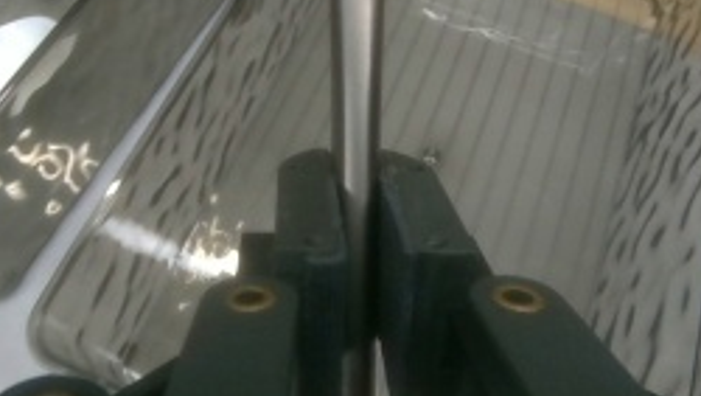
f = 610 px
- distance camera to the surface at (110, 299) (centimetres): 18
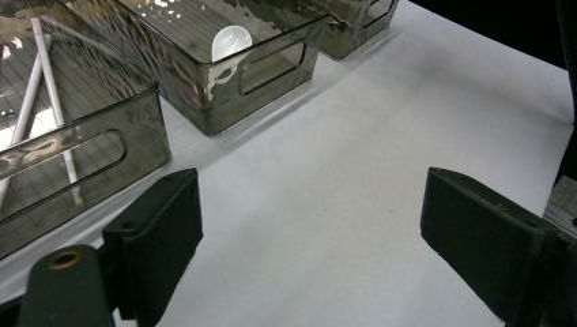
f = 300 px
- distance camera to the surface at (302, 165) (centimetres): 26
